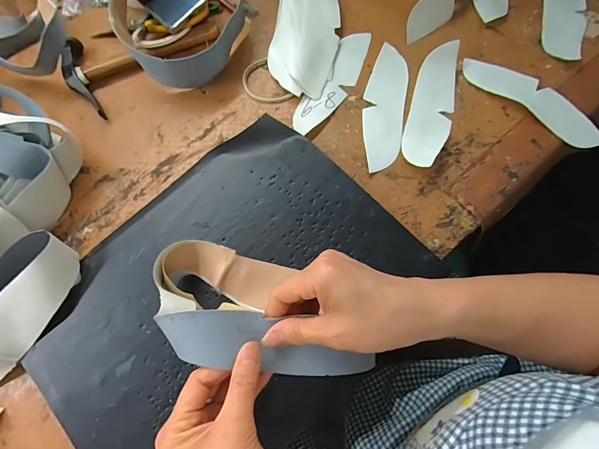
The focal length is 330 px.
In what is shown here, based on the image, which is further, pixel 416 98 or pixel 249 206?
pixel 416 98

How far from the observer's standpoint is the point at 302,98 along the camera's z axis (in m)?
0.465

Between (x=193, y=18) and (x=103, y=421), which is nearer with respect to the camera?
(x=103, y=421)

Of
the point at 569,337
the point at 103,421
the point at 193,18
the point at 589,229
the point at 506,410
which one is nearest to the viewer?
the point at 506,410

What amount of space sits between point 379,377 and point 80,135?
53.6 cm

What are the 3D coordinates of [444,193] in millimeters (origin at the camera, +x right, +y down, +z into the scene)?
(181, -39, 408)

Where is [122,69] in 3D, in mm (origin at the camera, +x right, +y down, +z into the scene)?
(-267, -233, 492)

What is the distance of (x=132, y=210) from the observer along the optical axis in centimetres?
43.3

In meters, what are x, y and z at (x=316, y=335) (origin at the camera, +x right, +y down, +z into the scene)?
(0.013, 0.082, 0.241)

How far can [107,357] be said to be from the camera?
359mm

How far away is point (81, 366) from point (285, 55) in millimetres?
469

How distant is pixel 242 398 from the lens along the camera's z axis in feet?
0.771

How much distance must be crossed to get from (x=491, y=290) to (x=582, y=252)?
37.57 inches

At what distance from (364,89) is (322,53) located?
80mm

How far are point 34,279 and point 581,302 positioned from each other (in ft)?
1.706

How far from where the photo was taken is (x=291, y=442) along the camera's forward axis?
1.510 ft

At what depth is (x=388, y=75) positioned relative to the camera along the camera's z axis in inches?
18.41

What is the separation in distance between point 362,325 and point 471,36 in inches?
18.51

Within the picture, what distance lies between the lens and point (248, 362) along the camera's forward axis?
0.249 m

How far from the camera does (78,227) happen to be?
42.7 cm

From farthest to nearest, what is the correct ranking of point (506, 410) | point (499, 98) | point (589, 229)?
point (589, 229) > point (499, 98) > point (506, 410)

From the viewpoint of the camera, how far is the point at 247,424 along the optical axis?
22.9cm

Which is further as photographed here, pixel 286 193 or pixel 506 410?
pixel 286 193
